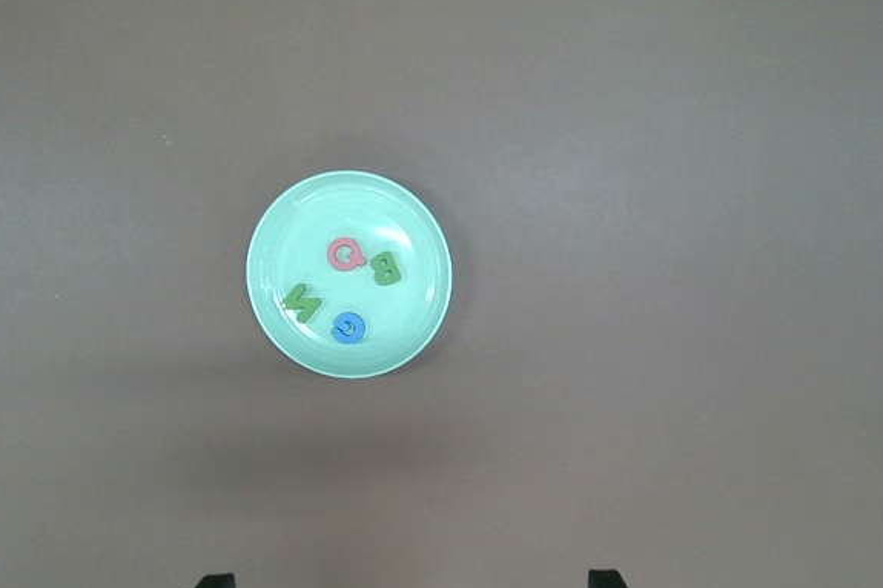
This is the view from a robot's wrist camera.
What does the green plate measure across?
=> approx. 0.196 m
